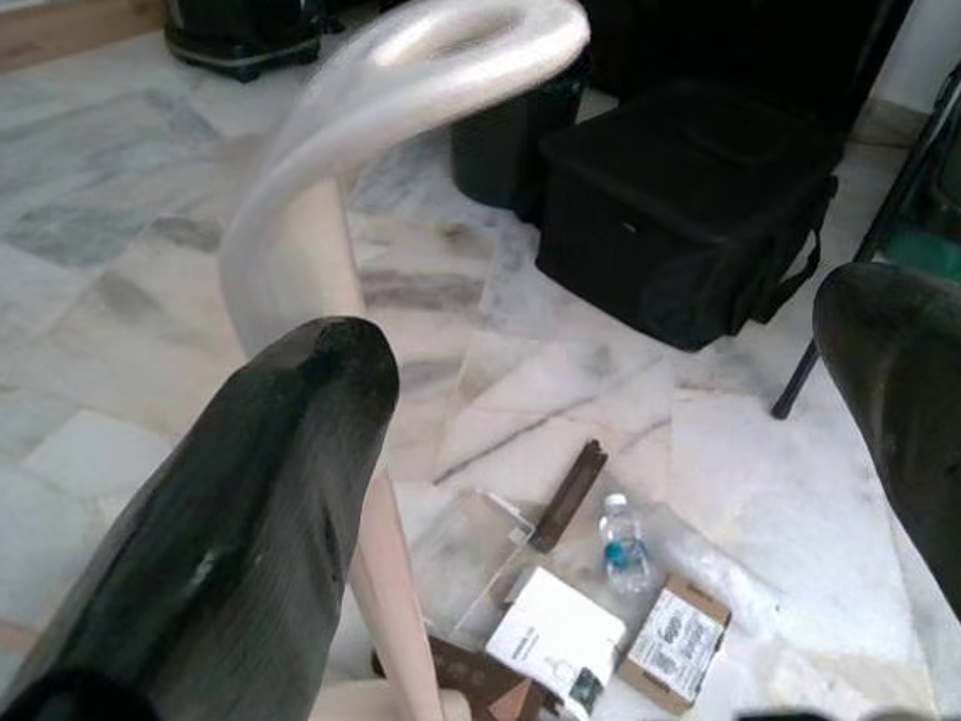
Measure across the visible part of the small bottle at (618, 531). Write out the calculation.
Actual size ~ 12.3 cm
Edge pixels: (609, 494), (634, 593)
Size in the image = sqrt((634 - 609)**2 + (593 - 494)**2) = 102 px
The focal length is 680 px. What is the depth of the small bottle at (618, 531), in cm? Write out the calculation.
Depth = focal length * actual size / size in the image = 680 * 12.3 / 102 = 82.0 cm
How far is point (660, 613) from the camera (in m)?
0.747
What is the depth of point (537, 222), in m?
1.268
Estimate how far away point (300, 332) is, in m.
0.089
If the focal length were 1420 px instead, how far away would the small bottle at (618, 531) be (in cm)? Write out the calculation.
Depth = focal length * actual size / size in the image = 1420 * 12.3 / 102 = 171.2 cm
